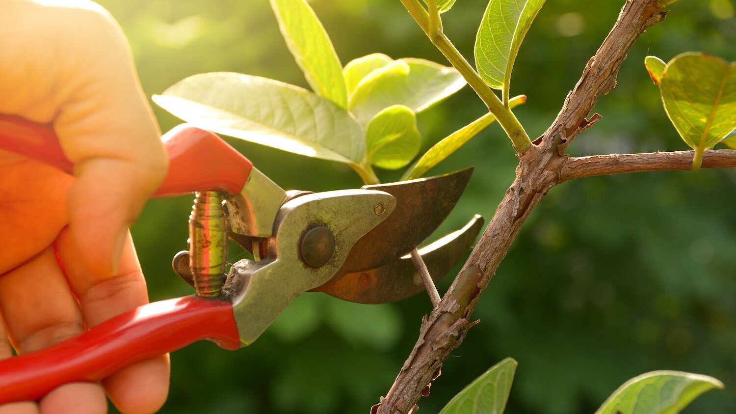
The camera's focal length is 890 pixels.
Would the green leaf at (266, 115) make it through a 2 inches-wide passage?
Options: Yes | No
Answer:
Yes
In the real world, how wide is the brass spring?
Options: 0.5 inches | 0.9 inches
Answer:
0.5 inches
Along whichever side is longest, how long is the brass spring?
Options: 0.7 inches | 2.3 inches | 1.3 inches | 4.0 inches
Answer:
1.3 inches
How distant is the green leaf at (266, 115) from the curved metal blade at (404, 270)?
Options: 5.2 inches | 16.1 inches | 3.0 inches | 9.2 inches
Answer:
3.0 inches
